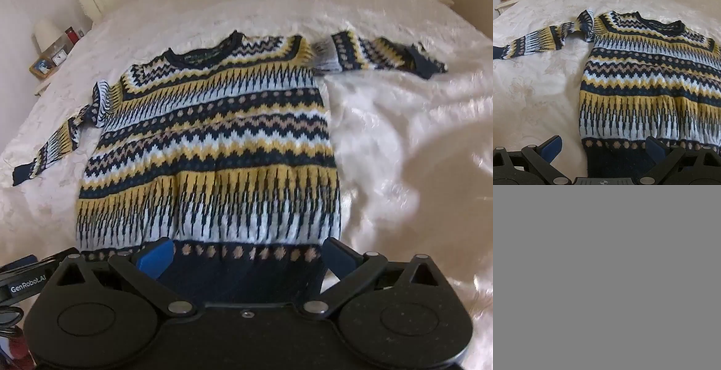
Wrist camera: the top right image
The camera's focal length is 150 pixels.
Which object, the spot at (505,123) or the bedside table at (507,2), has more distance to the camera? The bedside table at (507,2), it's more distant.
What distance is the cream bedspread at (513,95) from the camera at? It's 267mm away.
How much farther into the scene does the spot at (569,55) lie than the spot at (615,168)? by 147mm
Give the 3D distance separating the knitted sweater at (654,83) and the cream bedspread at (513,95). Around 292mm.
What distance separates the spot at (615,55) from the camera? Around 330mm.
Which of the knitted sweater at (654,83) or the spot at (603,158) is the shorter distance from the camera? The spot at (603,158) is closest.
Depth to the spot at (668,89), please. About 269mm from the camera.
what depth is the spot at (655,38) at I'd say 385mm.
